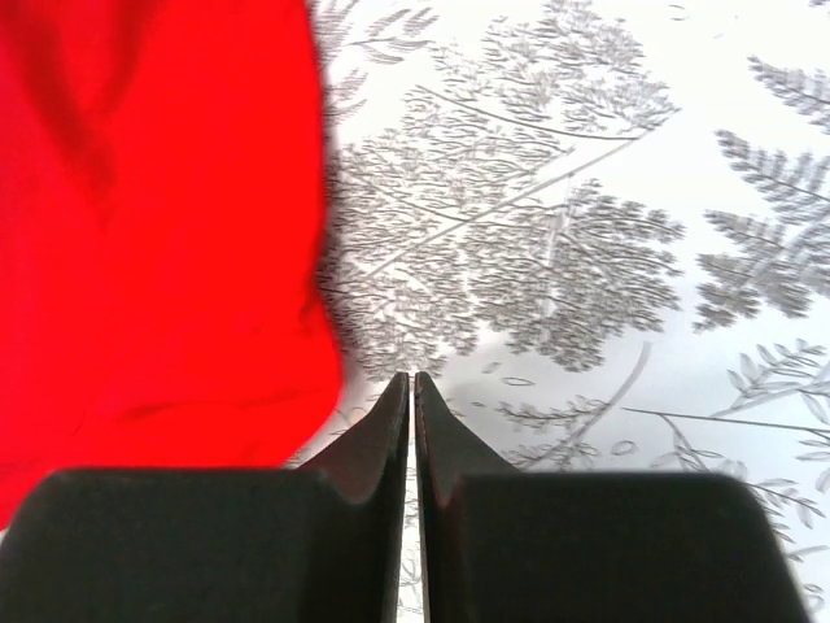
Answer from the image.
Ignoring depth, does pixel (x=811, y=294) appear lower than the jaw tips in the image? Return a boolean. false
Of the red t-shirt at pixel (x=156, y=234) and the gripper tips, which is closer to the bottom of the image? the gripper tips
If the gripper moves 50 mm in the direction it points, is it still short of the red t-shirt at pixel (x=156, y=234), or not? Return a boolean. true
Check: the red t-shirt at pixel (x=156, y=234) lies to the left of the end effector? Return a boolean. true
